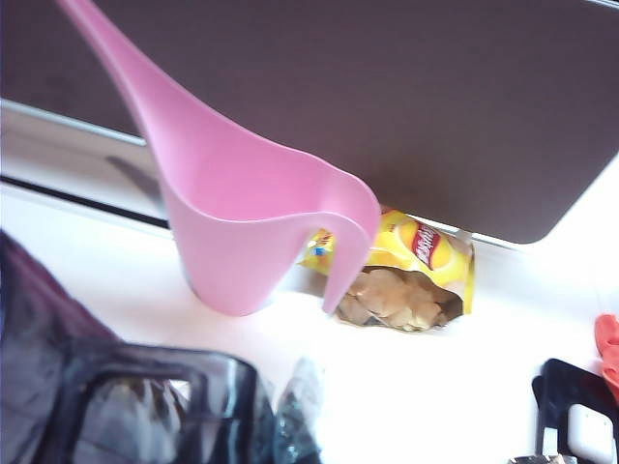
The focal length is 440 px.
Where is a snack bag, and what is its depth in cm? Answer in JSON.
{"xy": [413, 285], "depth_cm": 54.4}
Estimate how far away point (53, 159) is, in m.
0.620
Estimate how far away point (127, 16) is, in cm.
51.4
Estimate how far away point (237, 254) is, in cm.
39.4
